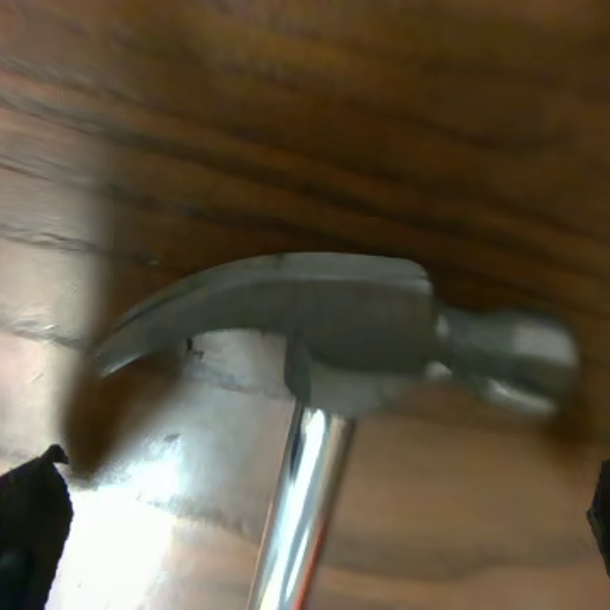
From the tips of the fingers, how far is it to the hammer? Estimated at 4 cm.
